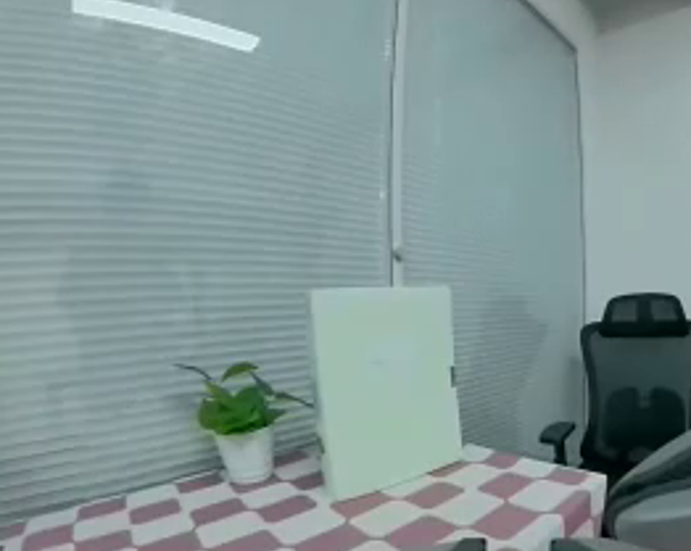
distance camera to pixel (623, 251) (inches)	61
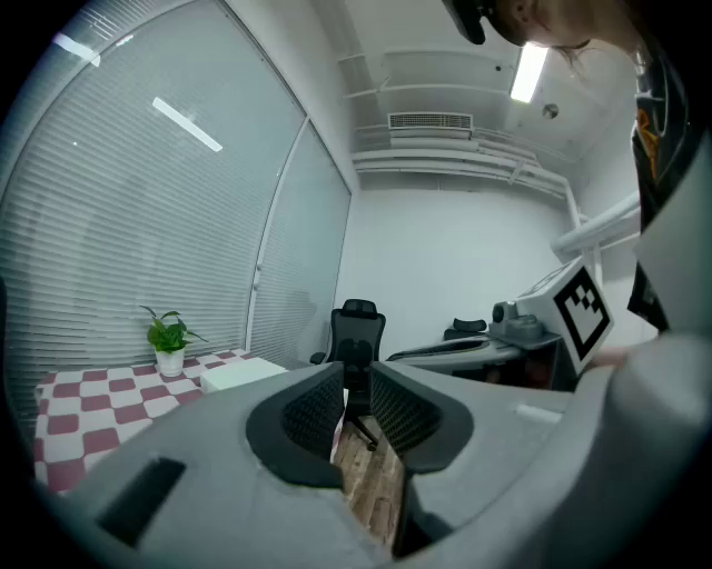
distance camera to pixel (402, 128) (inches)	57
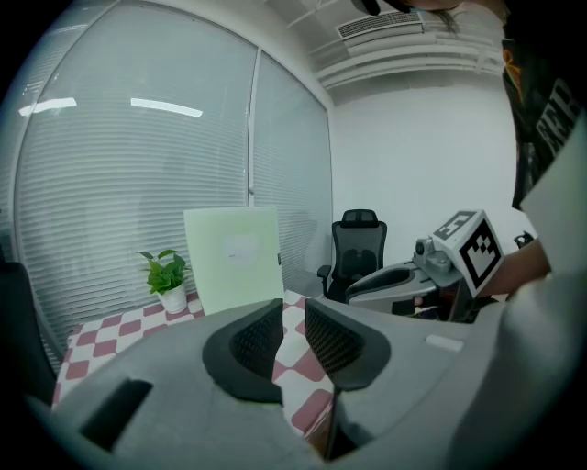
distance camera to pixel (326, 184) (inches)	59
